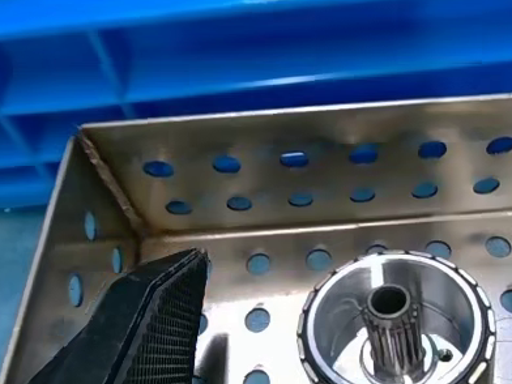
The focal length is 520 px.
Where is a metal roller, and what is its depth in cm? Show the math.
Pixel: (397, 328)
Opposite edges: (301, 359), (493, 359)
Size in the image = 493 - 301 = 192 px
Actual size: about 3.2 cm
Distance from the camera = focal length * actual size / size in the image = 520 * 3.2 / 192 = 8.7 cm
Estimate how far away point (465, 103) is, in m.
0.101
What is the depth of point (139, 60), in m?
0.106
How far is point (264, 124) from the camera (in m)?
0.103
